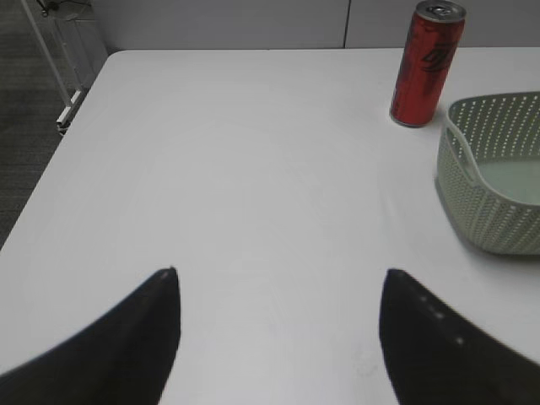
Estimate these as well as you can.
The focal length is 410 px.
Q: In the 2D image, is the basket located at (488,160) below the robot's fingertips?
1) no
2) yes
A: 1
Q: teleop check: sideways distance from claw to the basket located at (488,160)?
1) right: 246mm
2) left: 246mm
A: 1
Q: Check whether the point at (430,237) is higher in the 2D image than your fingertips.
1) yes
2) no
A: 1
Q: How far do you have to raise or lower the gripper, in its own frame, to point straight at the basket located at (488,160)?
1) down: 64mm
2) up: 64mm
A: 1
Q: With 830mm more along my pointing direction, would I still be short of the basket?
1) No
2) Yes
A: 1
